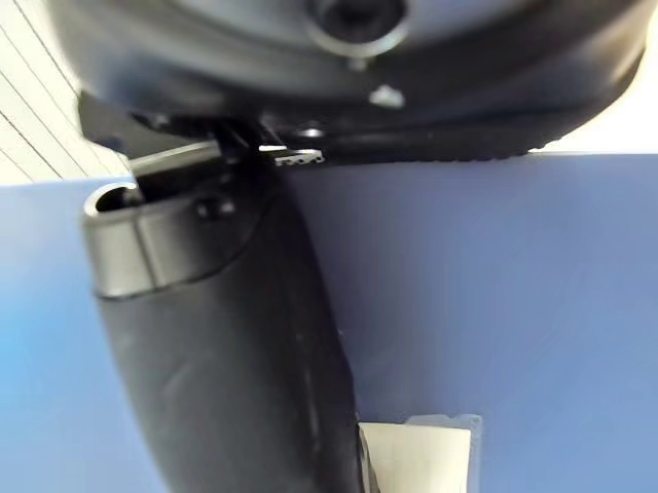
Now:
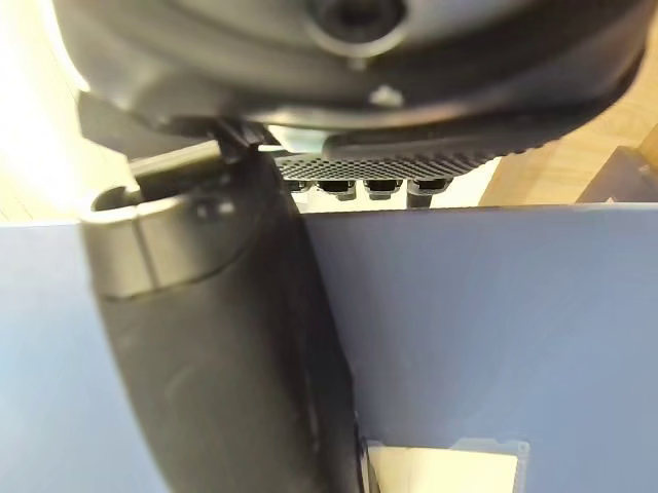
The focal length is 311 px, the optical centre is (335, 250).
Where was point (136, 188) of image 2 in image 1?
on the gripper
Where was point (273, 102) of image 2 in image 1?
on the gripper
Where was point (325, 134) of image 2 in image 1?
moved
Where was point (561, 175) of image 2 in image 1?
out of view
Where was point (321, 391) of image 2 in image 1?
on the gripper
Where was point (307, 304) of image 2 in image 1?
on the gripper
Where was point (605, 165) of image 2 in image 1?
out of view
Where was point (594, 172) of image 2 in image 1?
out of view
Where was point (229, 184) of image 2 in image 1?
on the gripper
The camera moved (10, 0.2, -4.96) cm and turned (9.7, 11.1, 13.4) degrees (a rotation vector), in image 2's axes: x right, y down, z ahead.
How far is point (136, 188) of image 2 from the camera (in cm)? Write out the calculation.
Match in image 1: it moves with the camera, so can't triangulate
Depth by eye ~ 4.3 cm
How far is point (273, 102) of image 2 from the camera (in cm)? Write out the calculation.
Match in image 1: it moves with the camera, so can't triangulate
Depth by eye ~ 4.9 cm
